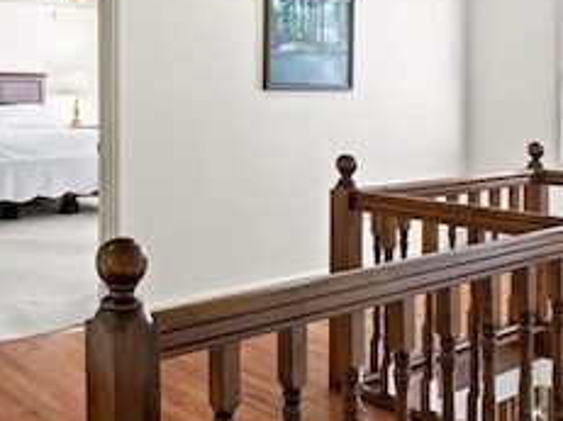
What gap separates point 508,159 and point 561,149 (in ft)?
1.36

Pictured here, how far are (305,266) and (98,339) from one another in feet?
12.7

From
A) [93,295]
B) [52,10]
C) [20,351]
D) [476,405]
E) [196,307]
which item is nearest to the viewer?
[196,307]

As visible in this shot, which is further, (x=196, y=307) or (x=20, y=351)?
(x=20, y=351)

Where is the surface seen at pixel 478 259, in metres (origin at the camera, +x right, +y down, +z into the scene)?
(0.45, 0.10, 1.98)

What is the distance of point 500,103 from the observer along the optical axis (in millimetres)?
6065

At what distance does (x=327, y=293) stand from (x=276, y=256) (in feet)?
11.1

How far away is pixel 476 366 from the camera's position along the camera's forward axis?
2.33m

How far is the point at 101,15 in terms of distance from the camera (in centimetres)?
399

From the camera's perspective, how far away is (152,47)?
4134 mm

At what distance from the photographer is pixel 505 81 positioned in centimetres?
601

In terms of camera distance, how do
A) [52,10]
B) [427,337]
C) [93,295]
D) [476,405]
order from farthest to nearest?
[52,10] > [93,295] > [476,405] > [427,337]

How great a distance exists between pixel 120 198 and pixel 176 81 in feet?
2.38

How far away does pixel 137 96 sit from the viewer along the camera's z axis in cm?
410

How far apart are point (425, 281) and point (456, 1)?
4.65m

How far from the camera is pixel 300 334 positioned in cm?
159

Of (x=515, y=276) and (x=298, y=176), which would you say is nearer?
(x=515, y=276)

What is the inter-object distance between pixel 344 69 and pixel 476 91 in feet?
4.64

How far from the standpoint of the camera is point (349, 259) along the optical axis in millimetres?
3298

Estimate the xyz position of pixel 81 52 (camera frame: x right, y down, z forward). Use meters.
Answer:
(-2.46, -1.94, 9.41)

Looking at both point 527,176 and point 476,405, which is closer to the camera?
point 476,405

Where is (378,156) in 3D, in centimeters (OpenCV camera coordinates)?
(65, -39, 559)

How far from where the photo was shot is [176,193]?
172 inches
